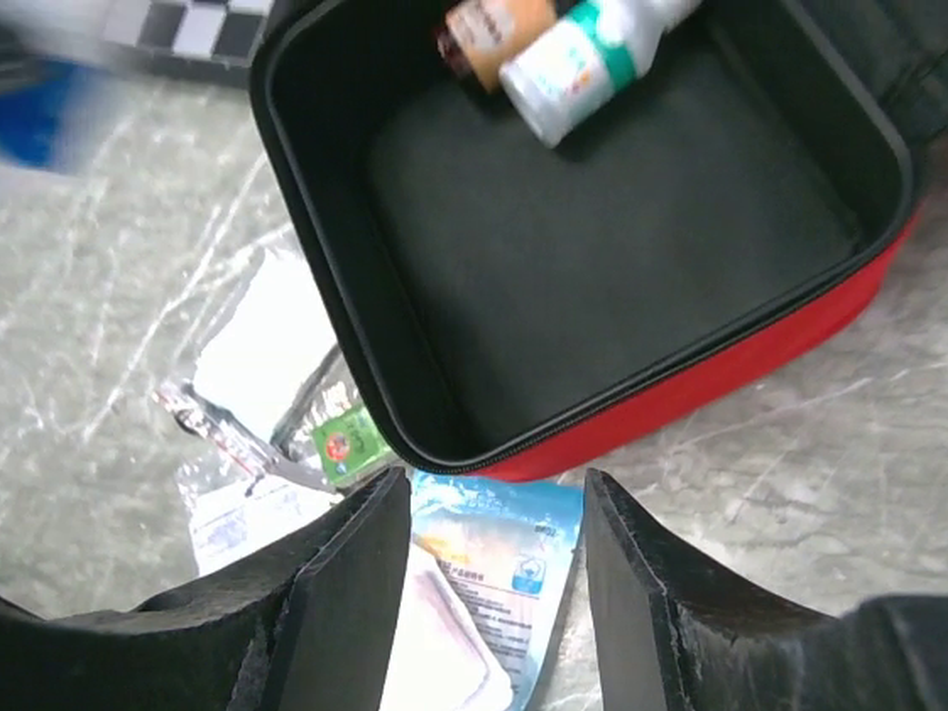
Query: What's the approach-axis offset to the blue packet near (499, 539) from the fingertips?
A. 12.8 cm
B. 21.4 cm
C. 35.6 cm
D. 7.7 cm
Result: D
